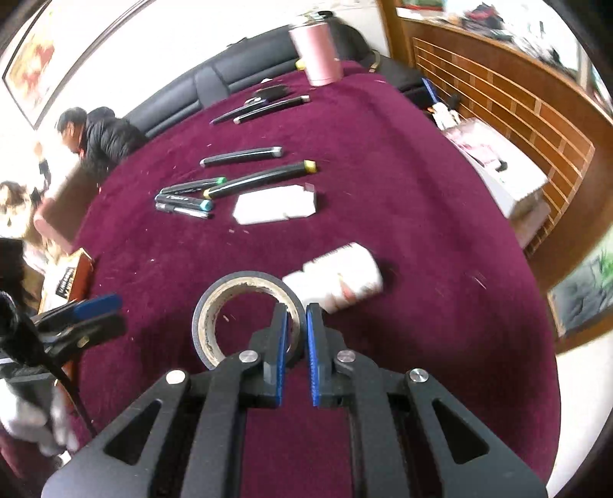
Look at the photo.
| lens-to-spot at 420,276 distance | 16 centimeters. |
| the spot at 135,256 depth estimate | 30 centimeters. |
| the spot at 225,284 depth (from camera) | 12 centimeters. |
